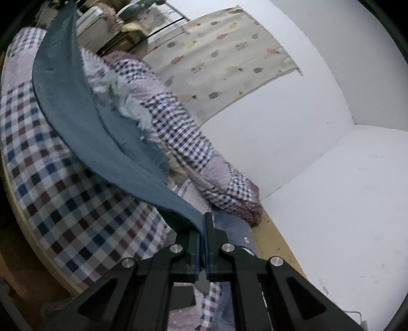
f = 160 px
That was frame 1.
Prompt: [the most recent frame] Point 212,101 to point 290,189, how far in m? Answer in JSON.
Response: {"value_m": 1.29}

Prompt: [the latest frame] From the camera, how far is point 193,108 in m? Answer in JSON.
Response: {"value_m": 1.53}

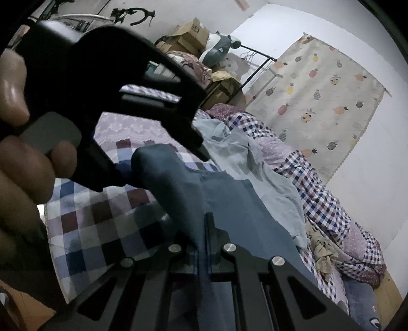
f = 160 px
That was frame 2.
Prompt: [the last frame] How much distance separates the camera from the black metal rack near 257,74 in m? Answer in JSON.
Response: {"value_m": 1.43}

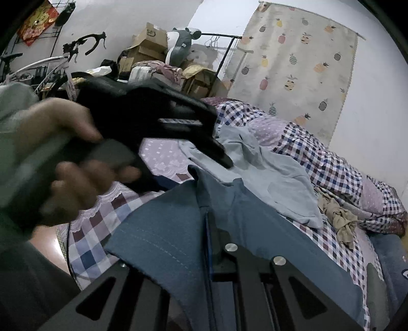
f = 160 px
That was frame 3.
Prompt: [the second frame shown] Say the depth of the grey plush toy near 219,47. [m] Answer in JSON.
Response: {"value_m": 1.21}

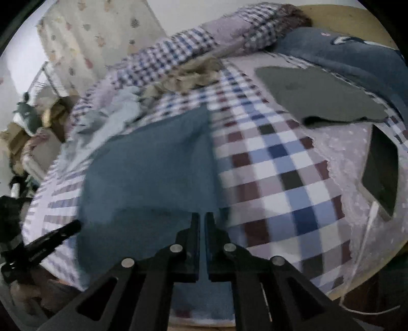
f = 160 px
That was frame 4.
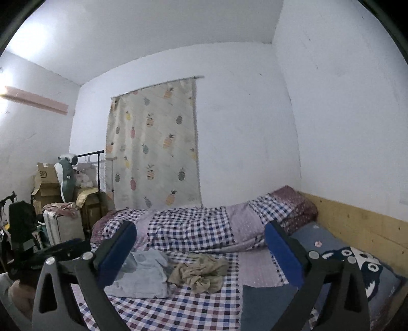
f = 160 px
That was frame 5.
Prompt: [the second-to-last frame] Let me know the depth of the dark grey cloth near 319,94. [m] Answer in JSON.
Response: {"value_m": 0.20}

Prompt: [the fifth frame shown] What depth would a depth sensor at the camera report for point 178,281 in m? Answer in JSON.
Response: {"value_m": 0.72}

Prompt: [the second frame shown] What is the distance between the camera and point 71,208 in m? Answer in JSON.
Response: {"value_m": 0.14}

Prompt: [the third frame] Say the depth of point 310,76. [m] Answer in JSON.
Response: {"value_m": 0.94}

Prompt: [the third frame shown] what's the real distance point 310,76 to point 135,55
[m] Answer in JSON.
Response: {"value_m": 1.65}

